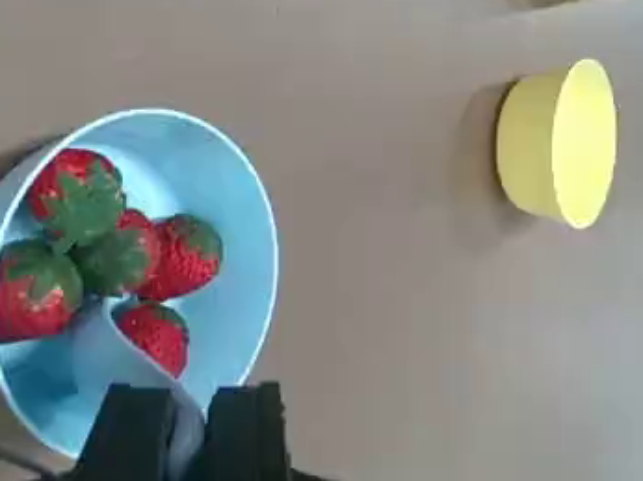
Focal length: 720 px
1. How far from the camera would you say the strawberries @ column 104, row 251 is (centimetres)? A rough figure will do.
Estimated at 24 cm.
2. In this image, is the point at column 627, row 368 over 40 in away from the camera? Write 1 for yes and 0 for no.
0
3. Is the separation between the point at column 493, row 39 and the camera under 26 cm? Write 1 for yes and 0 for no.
0
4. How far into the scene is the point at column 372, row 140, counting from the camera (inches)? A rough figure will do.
Looks like 16 in.
